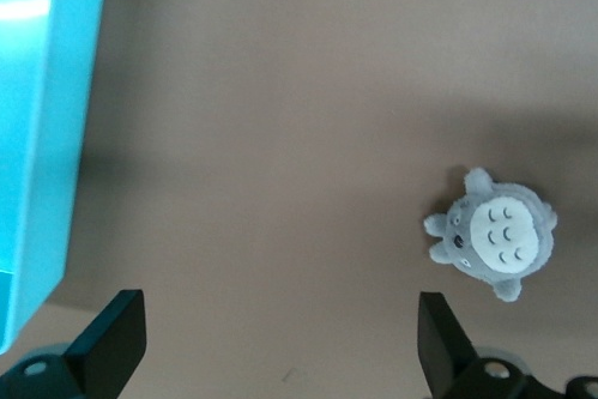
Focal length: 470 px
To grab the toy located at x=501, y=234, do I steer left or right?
right
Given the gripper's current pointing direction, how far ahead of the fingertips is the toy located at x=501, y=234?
8.9 in
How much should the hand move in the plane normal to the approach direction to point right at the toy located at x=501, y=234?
right: 6.7 in, then down: 1.4 in
